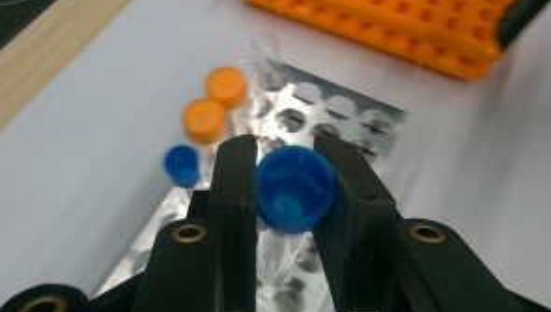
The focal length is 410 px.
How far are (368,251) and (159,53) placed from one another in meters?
0.342

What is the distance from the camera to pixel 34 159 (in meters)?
0.317

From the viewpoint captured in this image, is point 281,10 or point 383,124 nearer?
point 383,124

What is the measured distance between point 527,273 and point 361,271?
0.267m

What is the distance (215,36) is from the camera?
1.265 ft

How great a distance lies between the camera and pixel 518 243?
0.981 ft

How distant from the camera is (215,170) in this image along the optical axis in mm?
89

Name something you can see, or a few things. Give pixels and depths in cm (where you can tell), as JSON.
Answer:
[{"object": "blue-capped clear tube", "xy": [296, 189]}, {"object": "metal tube rack", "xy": [337, 109], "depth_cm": 25.8}]

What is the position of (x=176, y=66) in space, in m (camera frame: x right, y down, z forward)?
(-0.092, -0.083, 0.367)

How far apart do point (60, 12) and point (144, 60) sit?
14.8cm

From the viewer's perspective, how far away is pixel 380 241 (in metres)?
0.078

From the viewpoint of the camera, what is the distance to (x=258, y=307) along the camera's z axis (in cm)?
20.2

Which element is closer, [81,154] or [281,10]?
[81,154]

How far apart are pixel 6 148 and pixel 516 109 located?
1.406 ft

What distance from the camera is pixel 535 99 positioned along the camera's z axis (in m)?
0.358

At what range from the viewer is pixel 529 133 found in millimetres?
342

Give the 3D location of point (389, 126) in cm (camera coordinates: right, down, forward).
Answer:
(6.9, -1.9, 25.4)

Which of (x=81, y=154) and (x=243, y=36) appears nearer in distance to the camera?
(x=81, y=154)
